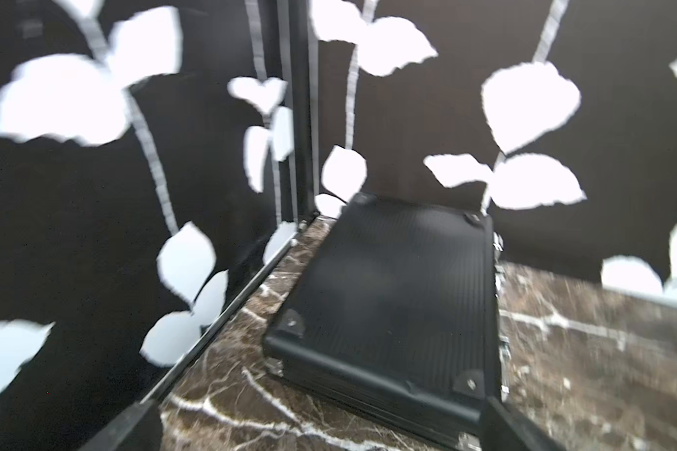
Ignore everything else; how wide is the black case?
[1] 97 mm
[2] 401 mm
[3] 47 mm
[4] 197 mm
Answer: [4] 197 mm
